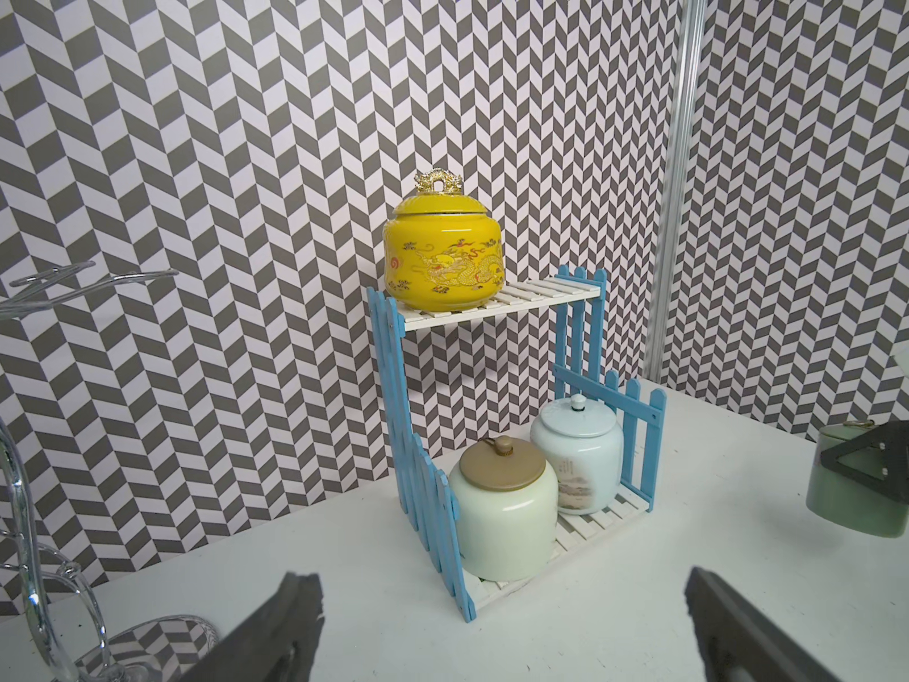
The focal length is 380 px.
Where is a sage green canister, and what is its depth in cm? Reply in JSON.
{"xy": [850, 500], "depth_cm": 38.3}
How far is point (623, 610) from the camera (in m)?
0.404
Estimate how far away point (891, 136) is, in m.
0.568
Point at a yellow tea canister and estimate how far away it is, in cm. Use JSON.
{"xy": [442, 261], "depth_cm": 37.3}
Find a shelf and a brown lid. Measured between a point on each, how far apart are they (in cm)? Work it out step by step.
Shelf: pixel (568, 295), depth ≈ 49.0 cm
Brown lid: pixel (502, 468), depth ≈ 42.1 cm
Difference across the image ≈ 21.0 cm
Depth difference = 49.0 − 42.1 = 6.9 cm
Total distance = √(difference across the image² + depth difference²) = √(21.0² + 6.9²) = 22.1 cm
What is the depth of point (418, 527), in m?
0.486
